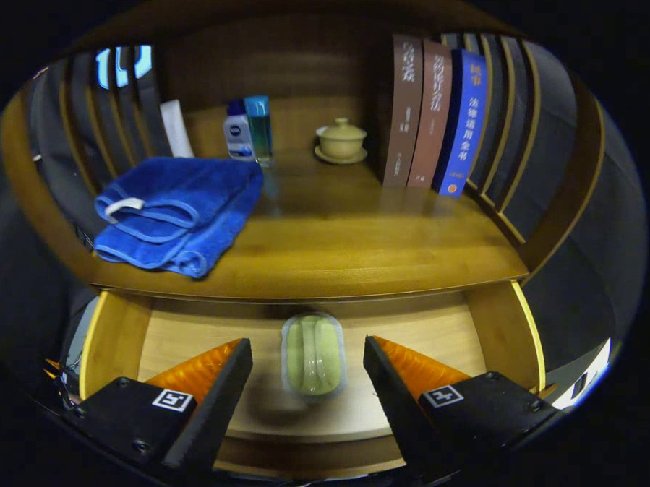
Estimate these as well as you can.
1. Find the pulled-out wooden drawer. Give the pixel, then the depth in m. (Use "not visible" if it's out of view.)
[118, 335], 0.190 meters
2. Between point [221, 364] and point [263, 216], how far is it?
0.202 meters
